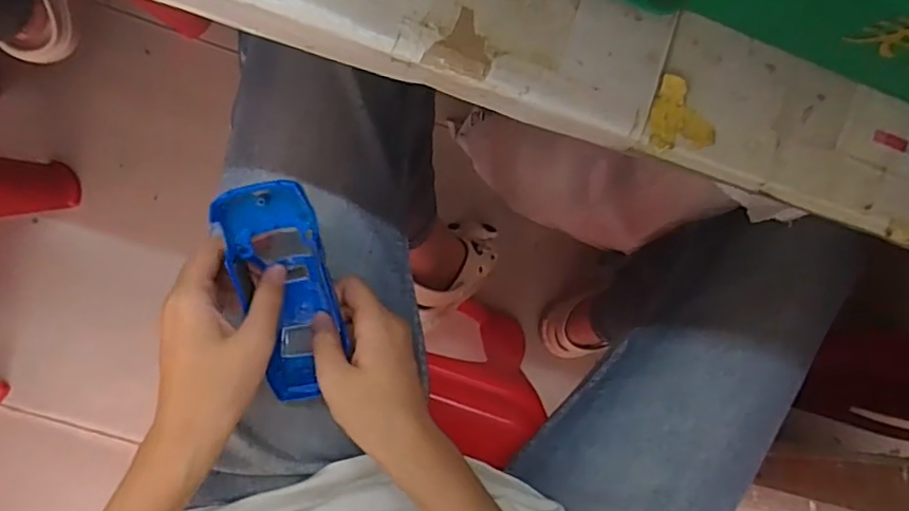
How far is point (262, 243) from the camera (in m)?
0.353
